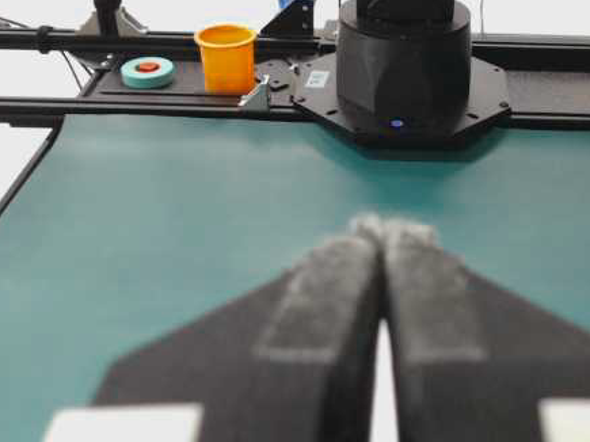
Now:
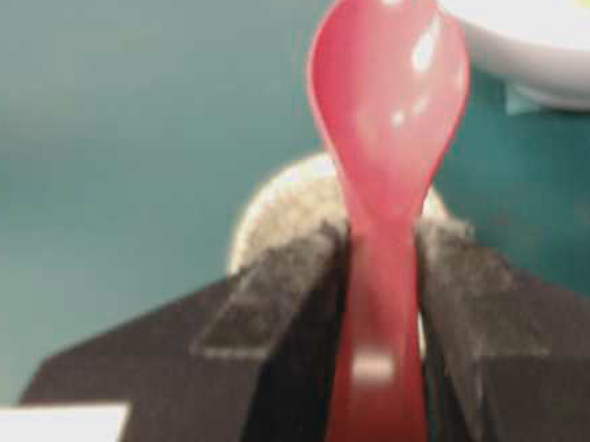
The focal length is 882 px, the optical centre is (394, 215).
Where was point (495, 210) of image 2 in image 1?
out of view
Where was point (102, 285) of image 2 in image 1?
out of view
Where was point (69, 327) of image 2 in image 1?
out of view
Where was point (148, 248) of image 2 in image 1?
out of view
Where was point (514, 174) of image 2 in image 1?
out of view
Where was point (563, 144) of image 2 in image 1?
out of view
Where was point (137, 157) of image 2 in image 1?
out of view
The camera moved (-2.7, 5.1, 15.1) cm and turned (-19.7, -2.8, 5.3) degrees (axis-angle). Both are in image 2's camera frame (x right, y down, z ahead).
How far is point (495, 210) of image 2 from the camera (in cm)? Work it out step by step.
Match in image 1: out of view, so can't triangulate
Depth ≈ 28.4 cm
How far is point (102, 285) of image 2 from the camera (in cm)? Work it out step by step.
Match in image 1: out of view, so can't triangulate
Depth ≈ 27.7 cm
